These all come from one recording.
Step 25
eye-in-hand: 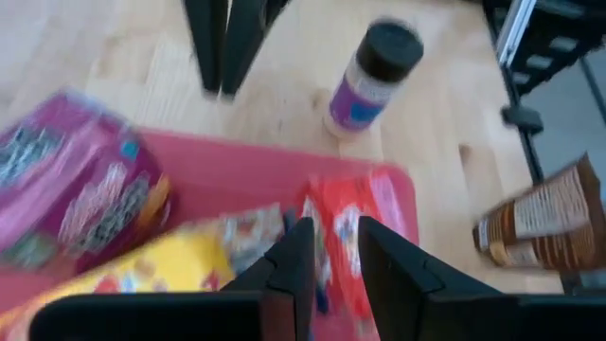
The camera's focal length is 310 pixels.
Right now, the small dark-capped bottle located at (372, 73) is 155 millimetres from the gripper tips.
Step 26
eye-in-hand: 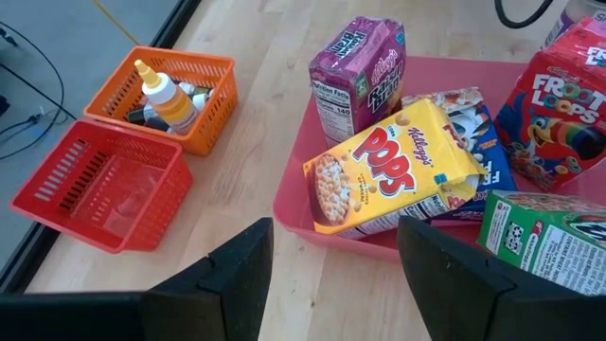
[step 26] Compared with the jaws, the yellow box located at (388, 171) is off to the right.
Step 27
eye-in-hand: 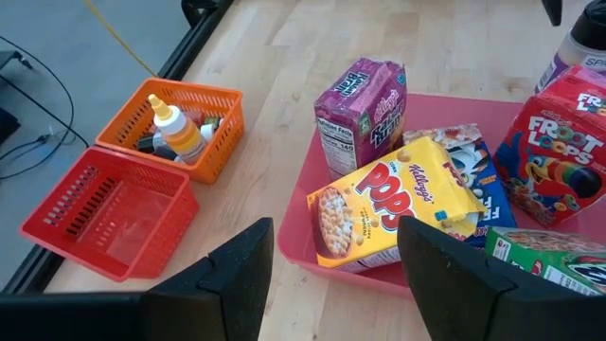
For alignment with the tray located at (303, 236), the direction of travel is left.
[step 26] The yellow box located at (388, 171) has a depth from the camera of 227 millimetres.
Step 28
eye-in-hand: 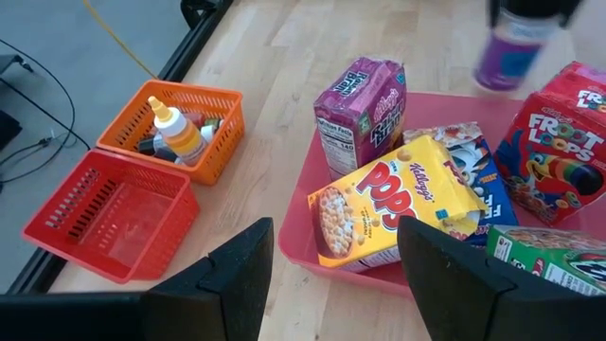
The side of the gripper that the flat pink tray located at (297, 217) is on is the left.
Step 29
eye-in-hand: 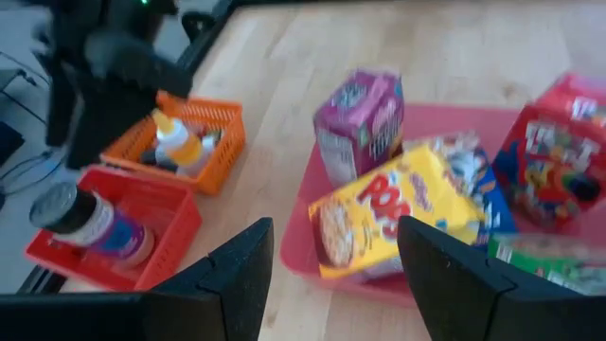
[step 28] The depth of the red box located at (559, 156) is 221 millimetres.
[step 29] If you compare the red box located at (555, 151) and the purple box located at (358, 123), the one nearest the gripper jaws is the purple box.
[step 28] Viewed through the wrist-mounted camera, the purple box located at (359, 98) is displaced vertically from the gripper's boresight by 30 millimetres up.
